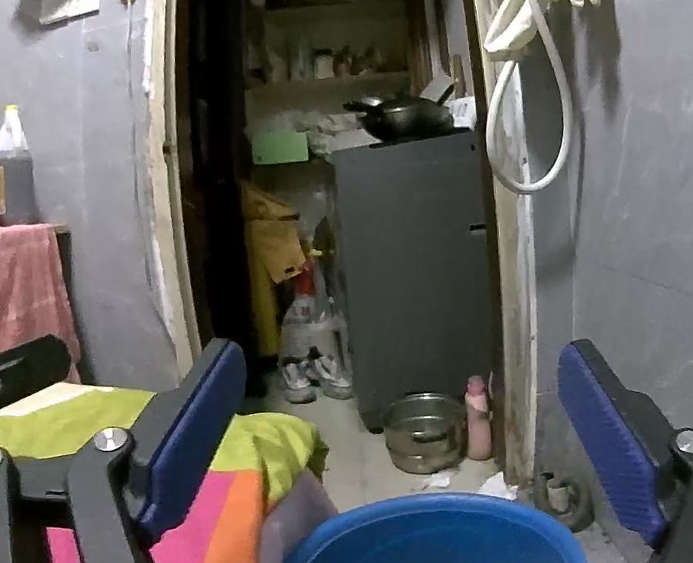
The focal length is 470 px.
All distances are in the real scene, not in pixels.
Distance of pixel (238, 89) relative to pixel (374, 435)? Close to 142.8 cm.
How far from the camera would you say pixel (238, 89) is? Approximately 180.5 cm.
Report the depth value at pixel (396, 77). Looks like 204.5 cm.
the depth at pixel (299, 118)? About 208.5 cm.
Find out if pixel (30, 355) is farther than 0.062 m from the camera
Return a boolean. true
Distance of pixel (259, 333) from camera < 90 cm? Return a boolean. false
